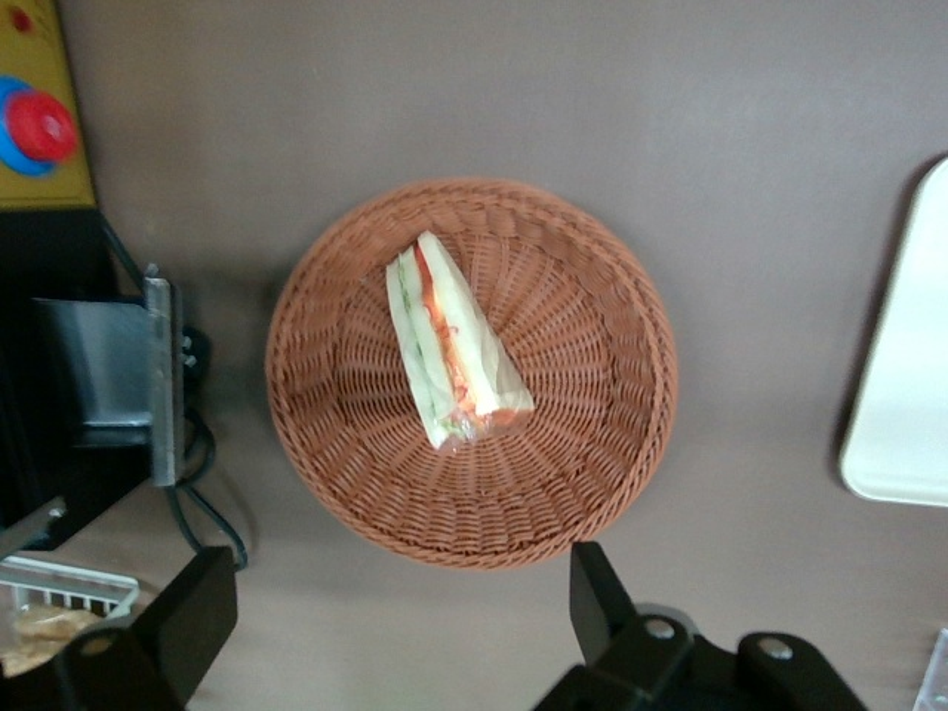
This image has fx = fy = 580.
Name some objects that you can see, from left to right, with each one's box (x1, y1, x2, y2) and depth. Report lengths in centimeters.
1. clear plastic container: [0, 555, 139, 650]; 54.2 cm
2. wrapped bread: [0, 604, 102, 677]; 54.9 cm
3. red emergency stop button: [4, 89, 77, 163]; 36.2 cm
4. brown wicker basket: [267, 179, 677, 569]; 42.8 cm
5. wrapped sandwich: [387, 231, 535, 449]; 33.8 cm
6. white plastic tray: [840, 160, 948, 507]; 45.1 cm

